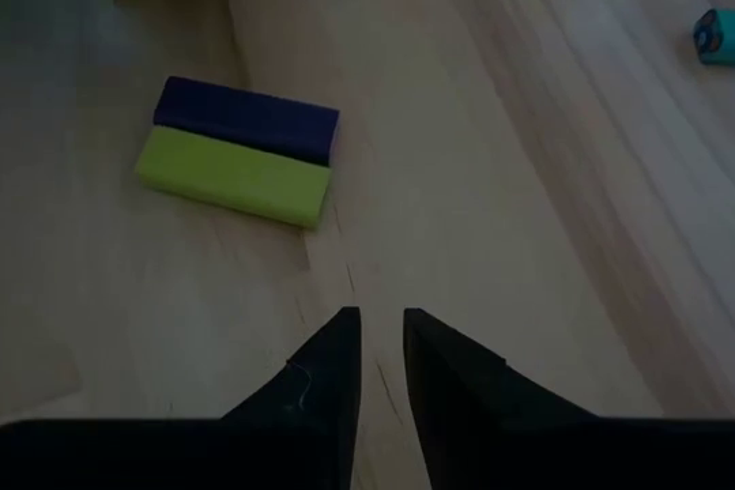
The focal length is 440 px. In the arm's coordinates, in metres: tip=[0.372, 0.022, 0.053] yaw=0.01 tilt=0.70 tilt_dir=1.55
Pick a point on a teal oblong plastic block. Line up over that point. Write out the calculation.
Teal oblong plastic block: pixel (732, 31)
Going straight down, the gripper lands at: (366, 352)
Error right in the picture ≈ 0.184 m
Error up in the picture ≈ 0.153 m
Picture right, in the arm's axes = (cos(yaw), sin(yaw)) = (cos(0.01), sin(0.01)) = (1.000, 0.010)
Picture up, in the arm's axes = (-sin(yaw), cos(yaw)) = (-0.010, 1.000)
Move = error right × picture right + error up × picture up = 0.184 × (1.000, 0.010) + 0.153 × (-0.010, 1.000) = (0.182, 0.155) m
New position = tip + move = (0.372, 0.022) + (0.182, 0.155) = (0.554, 0.177) m
Distance to move = √(0.182² + 0.155²) = 0.239 m
Already lined up (within 0.02 m)? 0.239 ≥ 0.02, so no
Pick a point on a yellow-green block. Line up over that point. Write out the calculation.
Yellow-green block: pixel (238, 177)
Going straight down, the gripper lands at: (366, 352)
Error right in the picture ≈ -0.050 m
Error up in the picture ≈ 0.066 m
Picture right, in the arm's axes = (cos(yaw), sin(yaw)) = (cos(0.01), sin(0.01)) = (1.000, 0.010)
Picture up, in the arm's axes = (-sin(yaw), cos(yaw)) = (-0.010, 1.000)
Move = error right × picture right + error up × picture up = -0.050 × (1.000, 0.010) + 0.066 × (-0.010, 1.000) = (-0.051, 0.066) m
New position = tip + move = (0.372, 0.022) + (-0.051, 0.066) = (0.321, 0.088) m
Distance to move = √((-0.051)² + 0.066²) = 0.083 m
Already lined up (within 0.02 m)? 0.083 ≥ 0.02, so no
